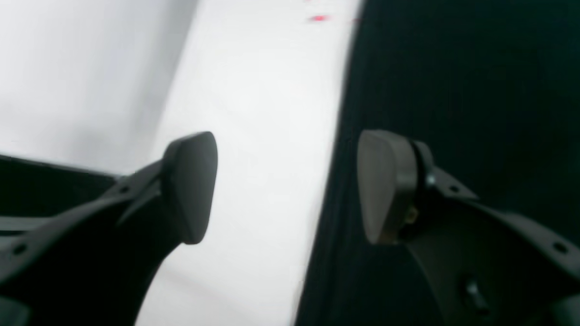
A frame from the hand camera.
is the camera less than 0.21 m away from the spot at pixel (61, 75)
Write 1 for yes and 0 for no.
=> 0
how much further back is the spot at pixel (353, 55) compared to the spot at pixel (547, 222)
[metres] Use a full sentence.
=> Compared with the spot at pixel (547, 222), the spot at pixel (353, 55) is farther from the lens by 0.079 m.
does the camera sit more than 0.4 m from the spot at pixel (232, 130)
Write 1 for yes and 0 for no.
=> 0
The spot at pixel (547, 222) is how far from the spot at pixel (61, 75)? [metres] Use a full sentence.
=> The direct distance between the spot at pixel (61, 75) and the spot at pixel (547, 222) works out to 0.594 m.
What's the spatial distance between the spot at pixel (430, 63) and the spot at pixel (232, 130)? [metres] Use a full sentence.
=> The distance of the spot at pixel (430, 63) from the spot at pixel (232, 130) is about 0.210 m.
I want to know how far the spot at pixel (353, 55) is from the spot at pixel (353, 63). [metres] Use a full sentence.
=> The spot at pixel (353, 55) and the spot at pixel (353, 63) are 0.010 m apart.
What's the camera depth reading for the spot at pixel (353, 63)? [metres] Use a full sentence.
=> As far as I can tell, the spot at pixel (353, 63) is 0.267 m from the camera.
